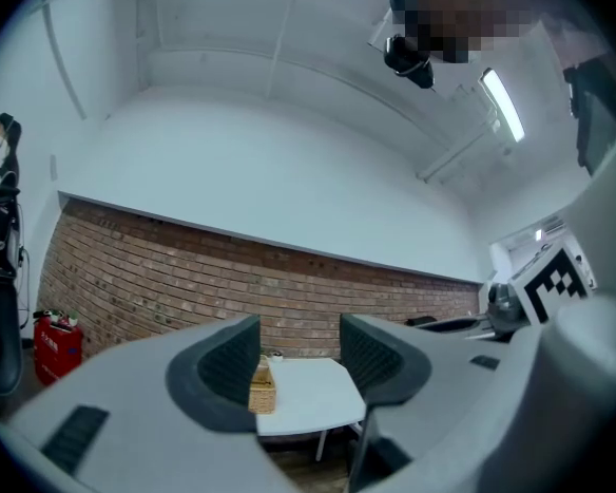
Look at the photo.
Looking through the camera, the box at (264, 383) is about 47.3 cm away.
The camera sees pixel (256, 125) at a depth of 113.8 cm.
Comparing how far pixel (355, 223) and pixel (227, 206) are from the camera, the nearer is pixel (227, 206).
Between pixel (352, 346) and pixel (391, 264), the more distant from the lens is pixel (391, 264).
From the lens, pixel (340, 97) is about 133.5 cm away.
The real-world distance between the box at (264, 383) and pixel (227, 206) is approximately 89.4 cm.
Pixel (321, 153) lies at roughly 127.9 cm from the camera.
